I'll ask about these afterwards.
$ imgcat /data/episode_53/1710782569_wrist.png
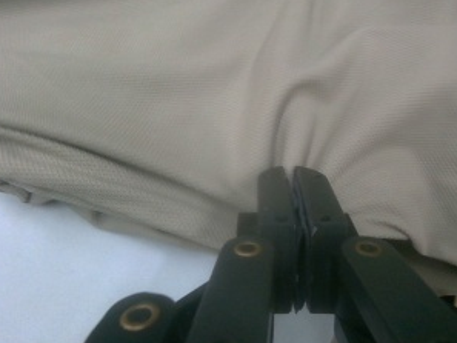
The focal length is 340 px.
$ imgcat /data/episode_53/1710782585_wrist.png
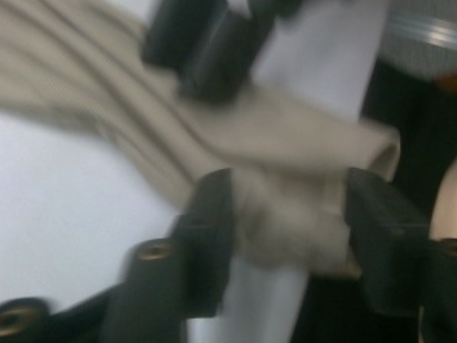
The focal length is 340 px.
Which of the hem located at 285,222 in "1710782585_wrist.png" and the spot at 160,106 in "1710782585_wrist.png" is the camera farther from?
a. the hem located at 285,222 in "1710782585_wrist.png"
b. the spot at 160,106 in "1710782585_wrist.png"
b

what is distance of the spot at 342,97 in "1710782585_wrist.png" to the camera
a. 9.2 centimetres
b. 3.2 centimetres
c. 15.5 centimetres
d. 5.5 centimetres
c

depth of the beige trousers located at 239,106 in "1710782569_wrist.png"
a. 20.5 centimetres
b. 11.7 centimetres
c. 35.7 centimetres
b

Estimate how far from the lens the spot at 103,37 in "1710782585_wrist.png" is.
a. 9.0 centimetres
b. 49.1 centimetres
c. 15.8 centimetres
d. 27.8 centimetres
c

